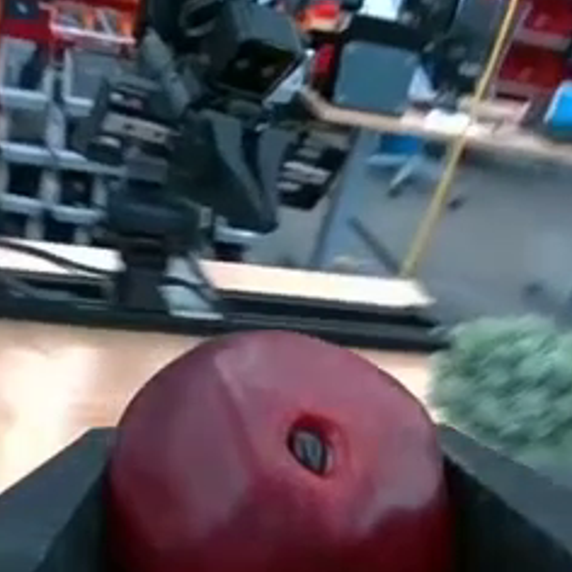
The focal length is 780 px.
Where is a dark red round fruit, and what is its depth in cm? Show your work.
Location: (277, 493)
Edges: (110, 528), (452, 528)
Size in pixels = 452 - 110 = 342 px
True size ≈ 3.9 cm
Distance = focal length * true size / size in pixels = 780 * 3.9 / 342 = 8.9 cm
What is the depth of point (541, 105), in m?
2.853
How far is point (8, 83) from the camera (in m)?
2.289
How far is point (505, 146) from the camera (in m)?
2.437
